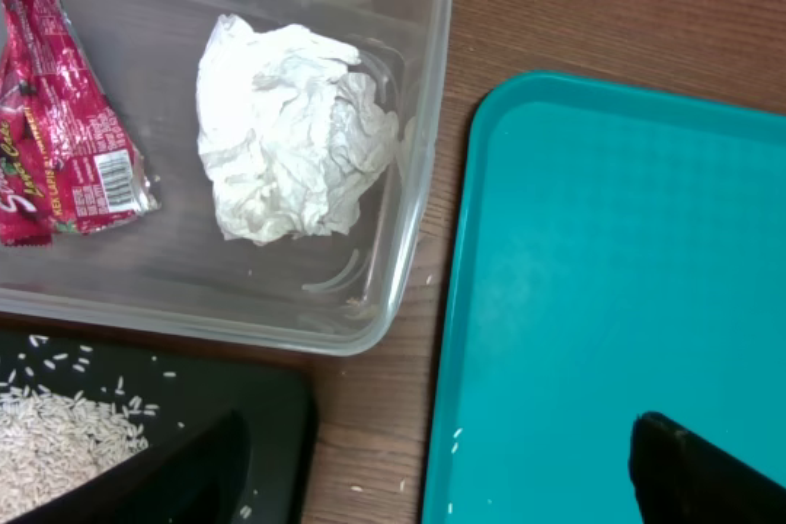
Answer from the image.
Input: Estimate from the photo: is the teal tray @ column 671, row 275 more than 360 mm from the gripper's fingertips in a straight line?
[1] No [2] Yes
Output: [1]
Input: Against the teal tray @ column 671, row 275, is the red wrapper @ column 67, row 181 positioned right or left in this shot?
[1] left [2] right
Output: [1]
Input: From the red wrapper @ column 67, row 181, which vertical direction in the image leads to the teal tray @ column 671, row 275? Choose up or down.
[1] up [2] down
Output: [2]
